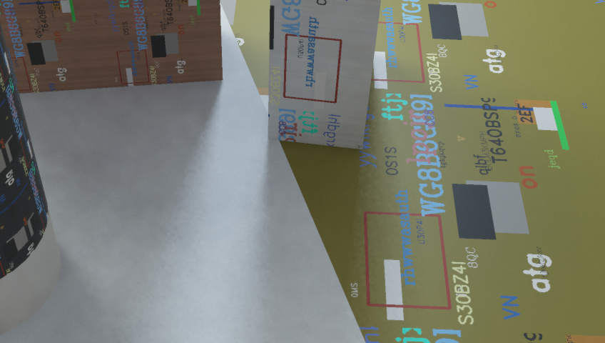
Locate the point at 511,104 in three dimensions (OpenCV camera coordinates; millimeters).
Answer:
(138, -44, 570)

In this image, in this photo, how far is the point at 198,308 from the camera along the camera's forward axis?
449 millimetres

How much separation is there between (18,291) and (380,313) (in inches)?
7.18

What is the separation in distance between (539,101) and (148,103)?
0.257 m

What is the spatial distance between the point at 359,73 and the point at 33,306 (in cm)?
21.6

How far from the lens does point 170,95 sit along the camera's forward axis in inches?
22.16

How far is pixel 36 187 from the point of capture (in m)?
0.411

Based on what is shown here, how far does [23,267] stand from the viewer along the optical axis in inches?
16.43

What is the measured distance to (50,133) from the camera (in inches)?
21.03

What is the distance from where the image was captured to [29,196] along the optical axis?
0.403 metres

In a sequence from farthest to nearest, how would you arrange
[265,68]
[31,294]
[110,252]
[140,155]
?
[265,68] → [140,155] → [110,252] → [31,294]

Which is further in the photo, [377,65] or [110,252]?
[377,65]

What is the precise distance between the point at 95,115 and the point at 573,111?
310 mm

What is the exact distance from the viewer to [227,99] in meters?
0.562

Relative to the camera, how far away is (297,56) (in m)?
0.488

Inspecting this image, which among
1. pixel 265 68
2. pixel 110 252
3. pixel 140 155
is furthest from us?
pixel 265 68

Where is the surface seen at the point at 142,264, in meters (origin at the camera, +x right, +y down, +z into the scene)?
(-0.087, 0.050, 0.468)

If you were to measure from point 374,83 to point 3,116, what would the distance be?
0.279 metres

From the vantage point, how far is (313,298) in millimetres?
456

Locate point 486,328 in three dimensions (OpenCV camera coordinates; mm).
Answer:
(95, 81, 448)

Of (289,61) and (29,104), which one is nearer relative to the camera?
(289,61)

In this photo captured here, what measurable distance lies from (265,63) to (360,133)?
0.336 feet
